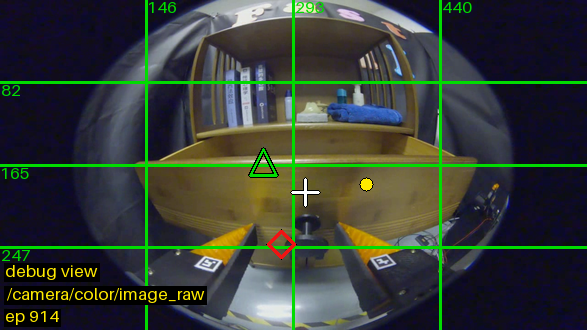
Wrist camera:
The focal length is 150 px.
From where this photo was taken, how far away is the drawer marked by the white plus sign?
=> ~125 millimeters
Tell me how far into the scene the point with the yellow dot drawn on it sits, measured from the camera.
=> ~119 millimeters
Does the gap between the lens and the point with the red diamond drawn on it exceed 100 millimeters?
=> yes
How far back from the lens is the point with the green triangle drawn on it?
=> ~116 millimeters
